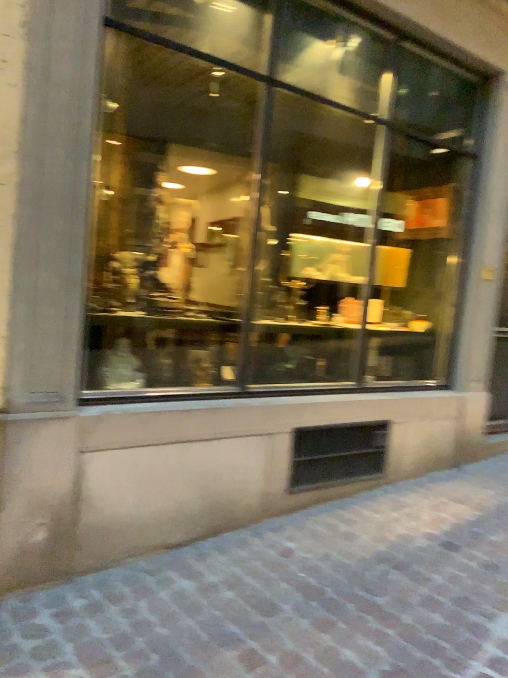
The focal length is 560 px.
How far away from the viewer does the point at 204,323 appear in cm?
259

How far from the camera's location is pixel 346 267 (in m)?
3.32

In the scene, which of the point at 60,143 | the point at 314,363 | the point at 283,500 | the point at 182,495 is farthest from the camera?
the point at 314,363

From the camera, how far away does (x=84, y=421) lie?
2.08 m

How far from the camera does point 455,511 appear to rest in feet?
9.40

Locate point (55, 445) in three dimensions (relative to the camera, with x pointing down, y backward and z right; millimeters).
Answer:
(412, -2035, -719)

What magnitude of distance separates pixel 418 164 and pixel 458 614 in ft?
9.66

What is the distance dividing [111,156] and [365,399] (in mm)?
1698

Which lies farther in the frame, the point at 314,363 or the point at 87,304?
the point at 314,363

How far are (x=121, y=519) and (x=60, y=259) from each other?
3.42 ft

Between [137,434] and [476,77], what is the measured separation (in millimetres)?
2868

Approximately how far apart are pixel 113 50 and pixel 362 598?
2.23m

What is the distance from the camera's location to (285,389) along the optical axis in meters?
2.80

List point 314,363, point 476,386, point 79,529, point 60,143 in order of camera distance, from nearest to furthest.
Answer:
1. point 60,143
2. point 79,529
3. point 314,363
4. point 476,386

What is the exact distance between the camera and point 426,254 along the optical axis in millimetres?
3879

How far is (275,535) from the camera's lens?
8.38ft

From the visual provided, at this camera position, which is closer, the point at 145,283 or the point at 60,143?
the point at 60,143

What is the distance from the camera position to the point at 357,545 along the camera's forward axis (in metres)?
2.49

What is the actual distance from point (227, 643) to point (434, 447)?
1.81 meters

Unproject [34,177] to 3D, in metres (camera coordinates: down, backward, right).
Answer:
(-0.53, -1.92, -0.75)

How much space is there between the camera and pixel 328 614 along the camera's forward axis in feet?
6.60

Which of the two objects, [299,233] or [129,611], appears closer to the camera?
[129,611]

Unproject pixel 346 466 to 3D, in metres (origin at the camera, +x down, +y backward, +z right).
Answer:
(0.69, -2.87, 0.48)
